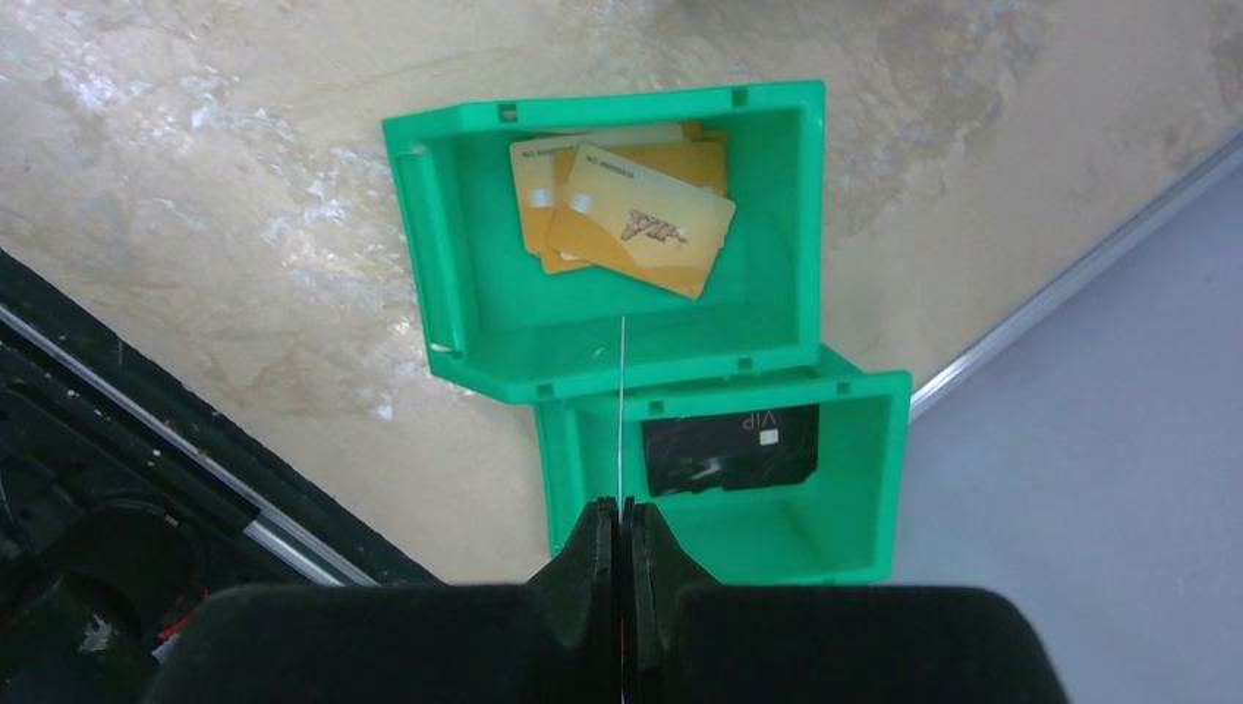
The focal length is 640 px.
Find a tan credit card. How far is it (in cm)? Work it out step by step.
Position in the image: (641, 223)
Edge pixels: (569, 195), (719, 250)
Size in pixels = √((719 - 569)² + (250 - 195)²) = 160 px
Real size ≈ 8.4 cm
Depth = focal length · real size / size in pixels = 640 · 8.4 / 160 = 33.6 cm
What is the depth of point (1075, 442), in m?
0.36
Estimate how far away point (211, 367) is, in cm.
33.2
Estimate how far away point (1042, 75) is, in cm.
34.1
